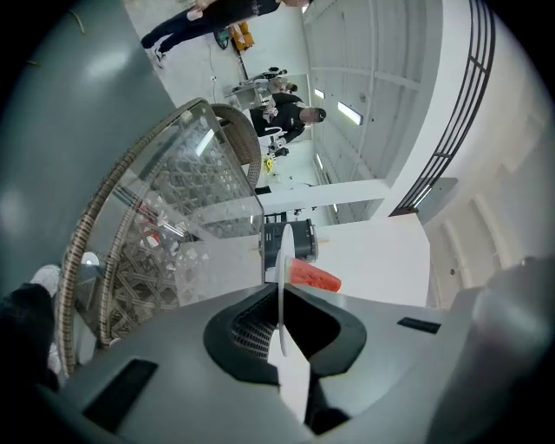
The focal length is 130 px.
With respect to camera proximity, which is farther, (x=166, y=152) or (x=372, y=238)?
(x=372, y=238)

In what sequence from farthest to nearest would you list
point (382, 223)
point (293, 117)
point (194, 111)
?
1. point (382, 223)
2. point (293, 117)
3. point (194, 111)

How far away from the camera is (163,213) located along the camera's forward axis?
170 millimetres

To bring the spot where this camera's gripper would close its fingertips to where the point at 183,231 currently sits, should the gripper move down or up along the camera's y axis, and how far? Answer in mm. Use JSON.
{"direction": "up", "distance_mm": 32}

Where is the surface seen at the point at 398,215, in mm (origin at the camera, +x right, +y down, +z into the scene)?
(2600, -110, 2253)

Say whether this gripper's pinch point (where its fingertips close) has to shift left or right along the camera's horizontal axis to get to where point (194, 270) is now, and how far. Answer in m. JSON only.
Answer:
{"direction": "left", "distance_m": 0.176}

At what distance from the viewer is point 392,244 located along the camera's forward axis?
2016mm

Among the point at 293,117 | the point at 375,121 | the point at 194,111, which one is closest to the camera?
the point at 194,111

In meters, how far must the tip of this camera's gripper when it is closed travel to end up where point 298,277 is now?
0.02

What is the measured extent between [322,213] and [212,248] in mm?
5295

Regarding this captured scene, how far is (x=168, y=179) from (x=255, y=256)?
452mm

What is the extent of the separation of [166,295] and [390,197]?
2592 millimetres

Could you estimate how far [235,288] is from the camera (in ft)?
1.22

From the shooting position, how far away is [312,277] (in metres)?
0.13

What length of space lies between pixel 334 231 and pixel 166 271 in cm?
252.7

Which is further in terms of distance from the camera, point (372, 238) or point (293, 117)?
point (372, 238)

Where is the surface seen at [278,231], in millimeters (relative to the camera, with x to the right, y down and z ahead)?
(2, 150, 1709)

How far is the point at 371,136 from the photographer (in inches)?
77.86

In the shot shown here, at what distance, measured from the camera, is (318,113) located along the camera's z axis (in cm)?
124.9

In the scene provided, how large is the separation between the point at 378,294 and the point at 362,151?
2.92m

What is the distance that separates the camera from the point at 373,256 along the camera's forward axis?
2010 millimetres

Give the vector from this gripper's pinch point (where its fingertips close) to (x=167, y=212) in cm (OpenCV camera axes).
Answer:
(-19.3, -6.8, 7.0)

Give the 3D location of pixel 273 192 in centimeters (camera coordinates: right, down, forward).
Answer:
(-7.7, -43.5, 196.1)

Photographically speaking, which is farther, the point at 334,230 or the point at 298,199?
the point at 334,230

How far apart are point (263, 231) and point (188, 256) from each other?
19.37 inches

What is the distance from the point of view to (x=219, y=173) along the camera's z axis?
0.36 metres

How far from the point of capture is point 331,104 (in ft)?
10.12
